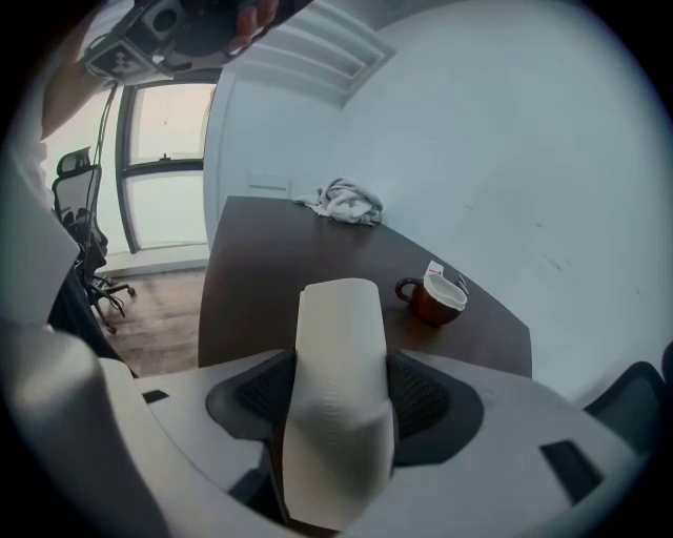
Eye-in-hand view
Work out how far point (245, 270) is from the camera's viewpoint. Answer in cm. about 28.2 centimeters
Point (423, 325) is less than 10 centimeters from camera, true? no
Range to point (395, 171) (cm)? about 87.1 centimeters
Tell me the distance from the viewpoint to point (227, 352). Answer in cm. about 15.2 centimeters
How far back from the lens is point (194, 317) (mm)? about 1048 millimeters
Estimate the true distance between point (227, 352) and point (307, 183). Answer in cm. about 173.9 centimeters
